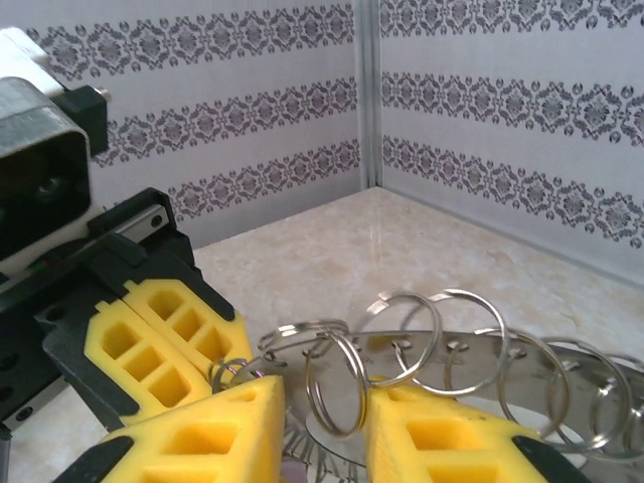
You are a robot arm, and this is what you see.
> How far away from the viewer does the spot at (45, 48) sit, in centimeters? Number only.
55.6
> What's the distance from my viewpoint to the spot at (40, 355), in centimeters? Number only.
14.4
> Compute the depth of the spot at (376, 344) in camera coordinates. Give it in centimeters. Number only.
9.8
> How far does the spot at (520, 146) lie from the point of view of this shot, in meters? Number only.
0.627
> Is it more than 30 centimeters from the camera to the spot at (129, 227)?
No
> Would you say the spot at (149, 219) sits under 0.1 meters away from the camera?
No
